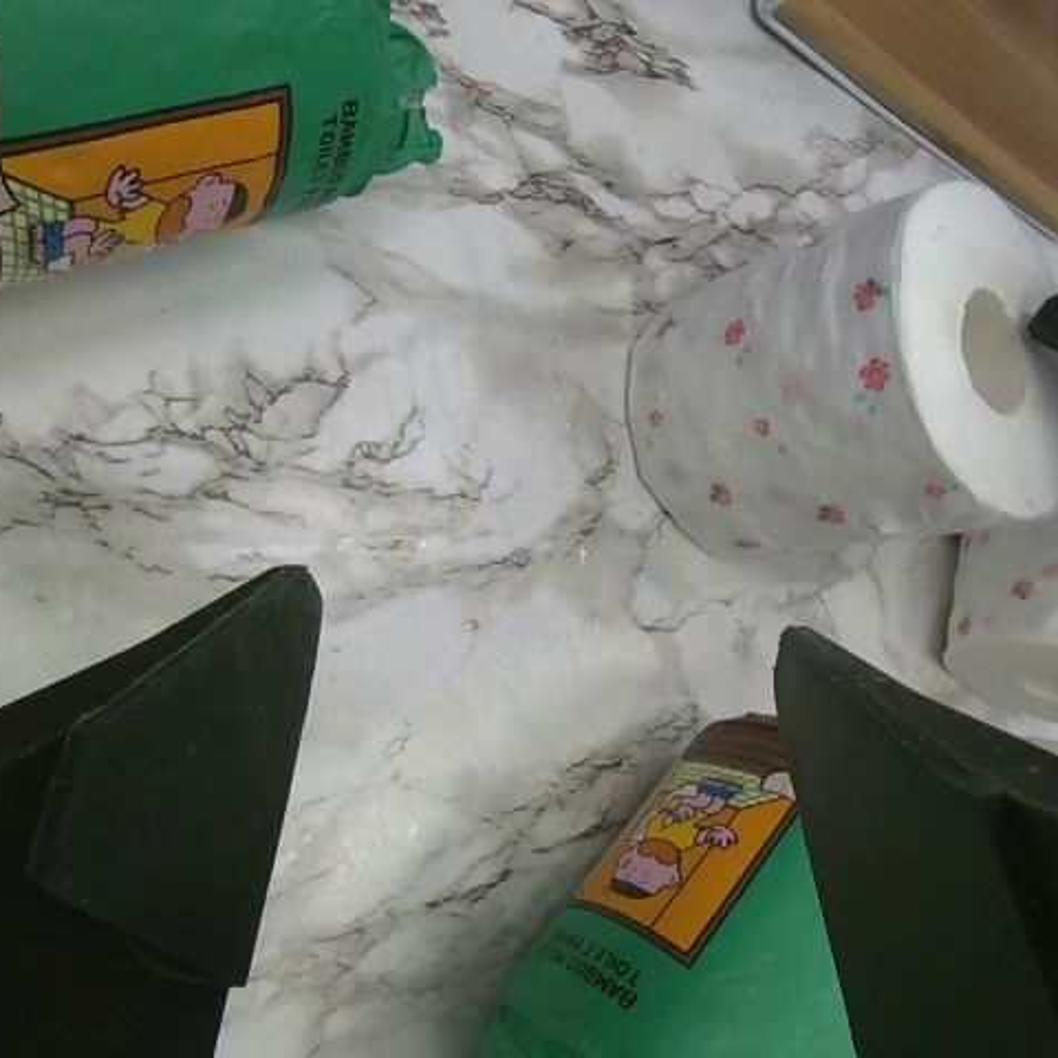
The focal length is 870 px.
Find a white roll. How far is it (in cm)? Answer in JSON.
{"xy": [854, 386], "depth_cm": 24.5}
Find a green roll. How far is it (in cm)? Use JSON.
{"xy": [45, 137], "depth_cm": 14.3}
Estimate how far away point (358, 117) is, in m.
0.188
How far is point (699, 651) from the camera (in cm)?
33.4
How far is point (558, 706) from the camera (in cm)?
29.2
